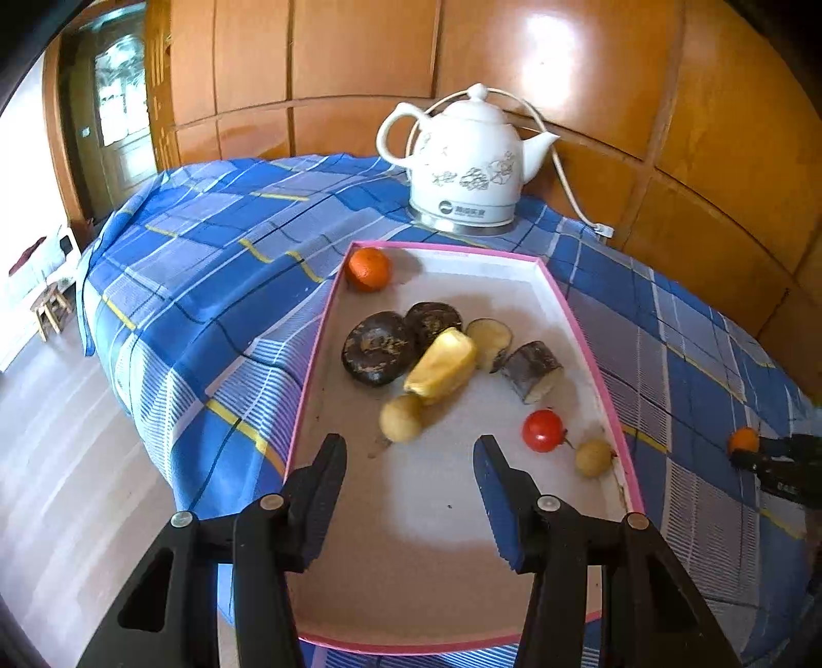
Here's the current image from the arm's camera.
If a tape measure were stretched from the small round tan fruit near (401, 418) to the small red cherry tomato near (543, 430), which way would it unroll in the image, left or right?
right

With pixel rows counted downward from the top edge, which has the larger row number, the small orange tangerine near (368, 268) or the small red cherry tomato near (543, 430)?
the small red cherry tomato

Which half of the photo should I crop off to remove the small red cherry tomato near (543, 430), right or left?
right

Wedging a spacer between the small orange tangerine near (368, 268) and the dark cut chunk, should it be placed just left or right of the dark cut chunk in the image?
left

